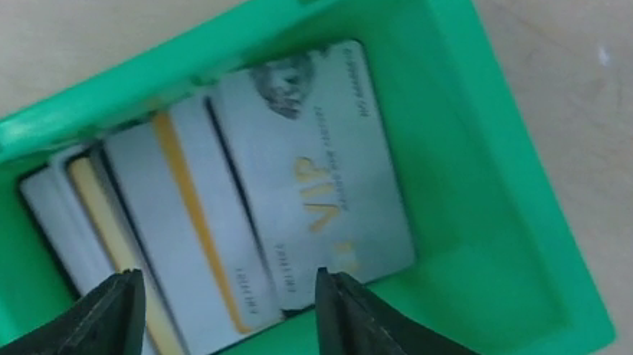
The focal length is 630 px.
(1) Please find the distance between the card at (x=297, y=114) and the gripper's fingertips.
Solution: around 9.0 centimetres
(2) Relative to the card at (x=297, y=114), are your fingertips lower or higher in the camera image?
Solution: lower
